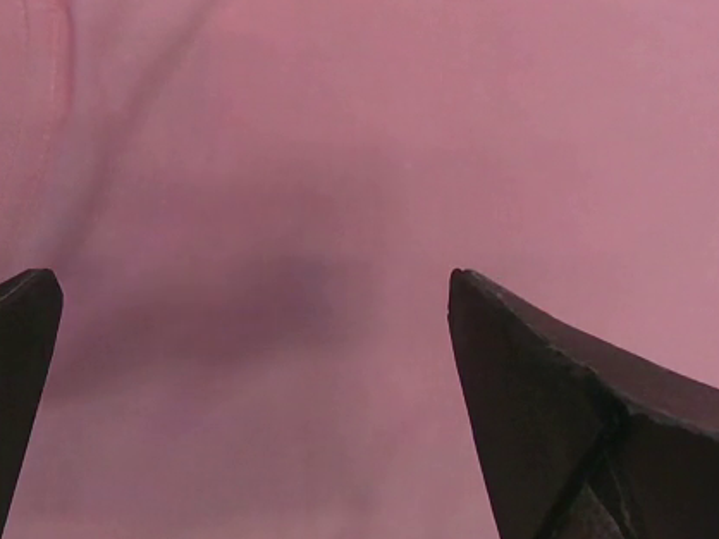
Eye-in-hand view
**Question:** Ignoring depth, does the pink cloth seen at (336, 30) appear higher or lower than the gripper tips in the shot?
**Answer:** higher

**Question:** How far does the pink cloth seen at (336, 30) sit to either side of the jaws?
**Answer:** right by 0.9 inches

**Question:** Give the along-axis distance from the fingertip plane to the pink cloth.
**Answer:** 3.1 inches

